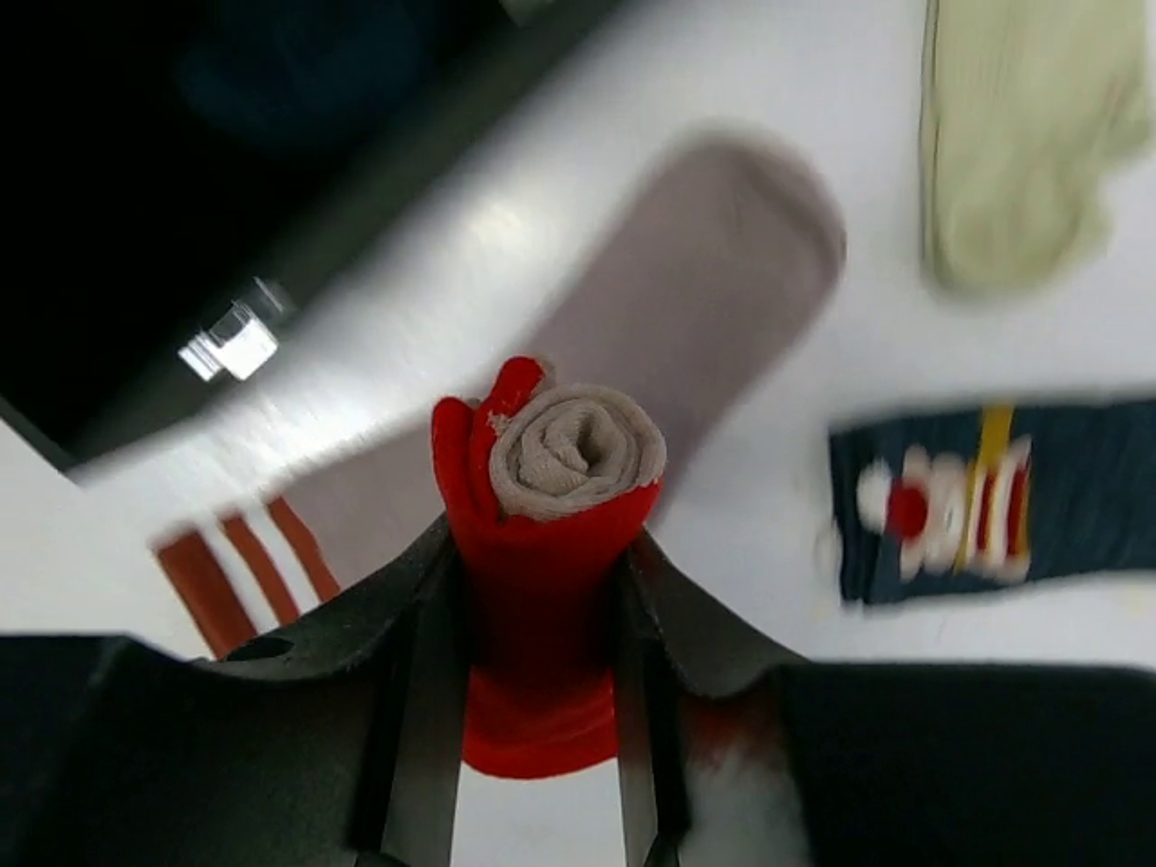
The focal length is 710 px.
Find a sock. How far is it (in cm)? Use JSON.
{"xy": [988, 497], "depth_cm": 28.3}
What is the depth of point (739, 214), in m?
0.25
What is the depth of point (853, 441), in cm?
28.0
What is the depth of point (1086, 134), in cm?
25.0
